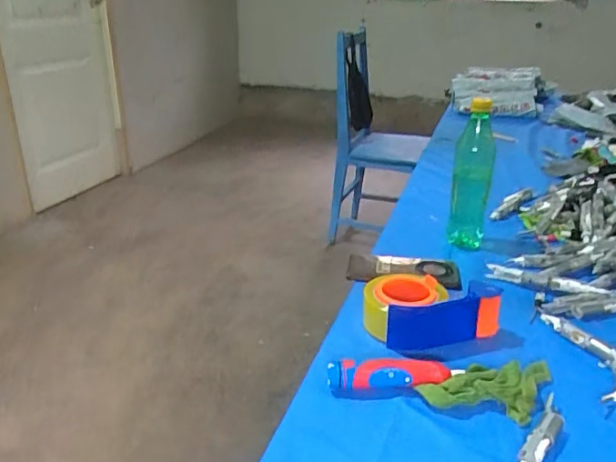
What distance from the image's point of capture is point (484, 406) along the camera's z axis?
21.54 inches

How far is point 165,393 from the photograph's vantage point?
4.809ft

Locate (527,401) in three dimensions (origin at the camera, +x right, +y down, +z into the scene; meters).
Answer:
(0.221, 0.172, 0.540)

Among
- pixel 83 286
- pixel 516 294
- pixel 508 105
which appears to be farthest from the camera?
pixel 83 286

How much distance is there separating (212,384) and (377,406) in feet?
3.36

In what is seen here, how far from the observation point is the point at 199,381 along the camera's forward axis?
1515 mm

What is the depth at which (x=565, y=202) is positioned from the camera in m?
0.93

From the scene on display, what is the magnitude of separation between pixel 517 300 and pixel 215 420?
913mm

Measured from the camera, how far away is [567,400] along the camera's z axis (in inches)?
21.76

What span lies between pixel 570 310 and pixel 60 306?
1710mm

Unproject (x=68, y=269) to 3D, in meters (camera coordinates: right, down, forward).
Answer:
(-0.961, 0.155, 2.153)

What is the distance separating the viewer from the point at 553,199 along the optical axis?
0.94 m

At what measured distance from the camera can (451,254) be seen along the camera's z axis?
0.86 meters

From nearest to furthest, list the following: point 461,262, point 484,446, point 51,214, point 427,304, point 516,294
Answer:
point 484,446, point 427,304, point 516,294, point 461,262, point 51,214

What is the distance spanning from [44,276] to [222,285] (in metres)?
0.75

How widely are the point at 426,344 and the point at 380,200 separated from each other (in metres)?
1.93

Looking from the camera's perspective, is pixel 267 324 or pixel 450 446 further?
pixel 267 324

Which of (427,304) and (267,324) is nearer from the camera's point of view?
(427,304)

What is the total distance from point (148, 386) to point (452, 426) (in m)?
1.24

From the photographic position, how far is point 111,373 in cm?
166.3

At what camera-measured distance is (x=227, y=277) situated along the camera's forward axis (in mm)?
1979

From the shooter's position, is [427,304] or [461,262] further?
[461,262]

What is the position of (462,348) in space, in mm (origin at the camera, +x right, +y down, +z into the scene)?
(186, 141, 643)
